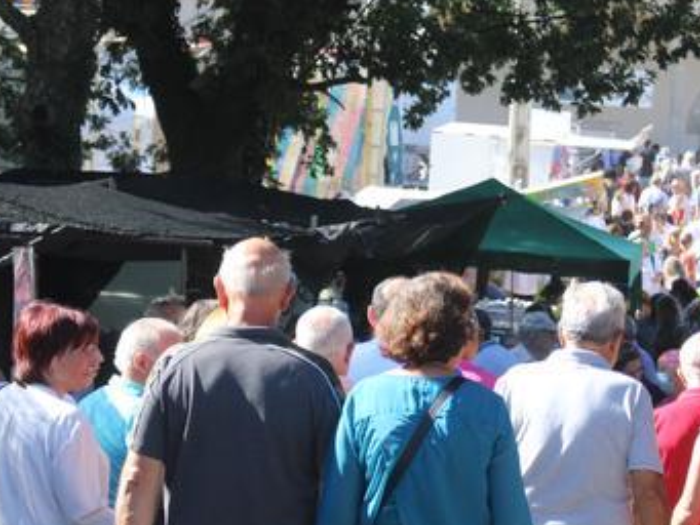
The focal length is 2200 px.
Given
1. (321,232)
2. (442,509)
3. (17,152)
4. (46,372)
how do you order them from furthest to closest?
1. (17,152)
2. (321,232)
3. (46,372)
4. (442,509)

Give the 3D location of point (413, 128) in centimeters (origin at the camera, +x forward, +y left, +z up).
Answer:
(2228, -64, 136)

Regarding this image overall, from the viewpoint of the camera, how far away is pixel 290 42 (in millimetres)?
17761

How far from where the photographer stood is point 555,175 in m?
43.7

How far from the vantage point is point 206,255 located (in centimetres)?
1354

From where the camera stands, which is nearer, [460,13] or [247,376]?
[247,376]

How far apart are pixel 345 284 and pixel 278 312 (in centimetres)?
984

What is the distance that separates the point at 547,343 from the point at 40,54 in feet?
20.9

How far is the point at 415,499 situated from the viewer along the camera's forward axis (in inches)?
232

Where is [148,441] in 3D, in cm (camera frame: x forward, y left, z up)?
(599, 54, -48)

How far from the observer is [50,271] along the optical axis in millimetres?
14633

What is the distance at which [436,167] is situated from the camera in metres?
35.4

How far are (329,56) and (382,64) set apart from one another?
579 mm

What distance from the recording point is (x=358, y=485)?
5.92 m

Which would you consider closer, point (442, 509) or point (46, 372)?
point (442, 509)

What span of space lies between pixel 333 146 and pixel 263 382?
17634 mm

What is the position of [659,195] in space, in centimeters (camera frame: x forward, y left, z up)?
(4019, -569, 122)

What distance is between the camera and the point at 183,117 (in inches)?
752

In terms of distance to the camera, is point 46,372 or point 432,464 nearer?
point 432,464

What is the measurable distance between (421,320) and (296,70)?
1286cm

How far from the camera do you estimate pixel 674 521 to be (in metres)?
7.69

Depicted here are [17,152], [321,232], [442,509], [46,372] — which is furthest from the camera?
[17,152]

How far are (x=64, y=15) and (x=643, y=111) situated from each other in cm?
5195
